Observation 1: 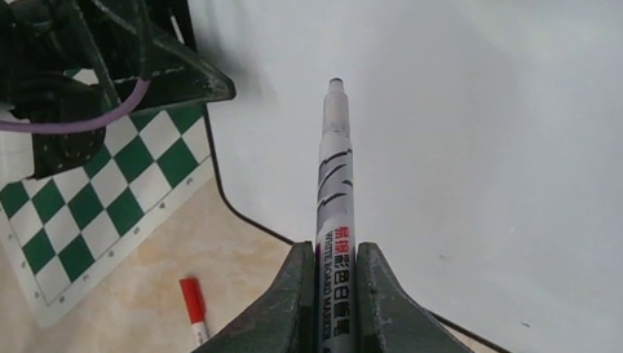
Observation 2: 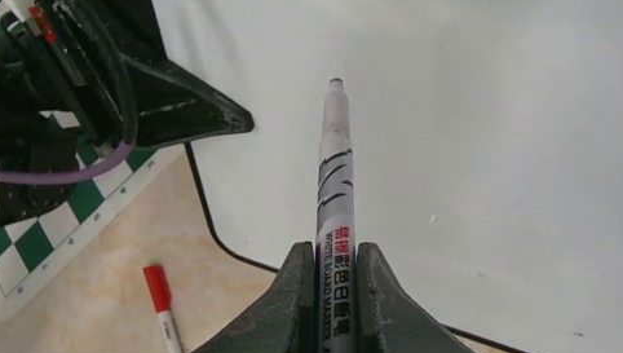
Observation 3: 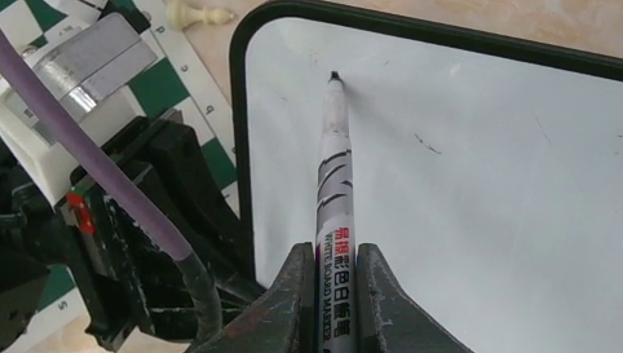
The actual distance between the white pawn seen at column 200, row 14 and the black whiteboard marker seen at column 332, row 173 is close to 31.8 centimetres.
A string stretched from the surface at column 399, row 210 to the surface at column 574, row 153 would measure 6.7 centimetres.
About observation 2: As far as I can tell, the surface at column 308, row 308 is 9.6 centimetres from the camera.
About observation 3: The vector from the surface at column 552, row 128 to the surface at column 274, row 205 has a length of 11.3 centimetres.
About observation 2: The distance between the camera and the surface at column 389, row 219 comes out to 32.5 centimetres.
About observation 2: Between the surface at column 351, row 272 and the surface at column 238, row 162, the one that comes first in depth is the surface at column 351, row 272.
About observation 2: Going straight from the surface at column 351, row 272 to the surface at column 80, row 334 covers 47.4 centimetres.
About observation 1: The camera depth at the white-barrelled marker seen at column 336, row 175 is 15.3 centimetres.
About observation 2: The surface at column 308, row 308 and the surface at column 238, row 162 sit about 26.9 centimetres from each other.
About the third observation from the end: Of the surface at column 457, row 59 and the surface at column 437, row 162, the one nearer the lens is the surface at column 457, row 59.
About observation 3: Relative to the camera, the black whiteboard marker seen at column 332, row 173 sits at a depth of 15.1 centimetres.
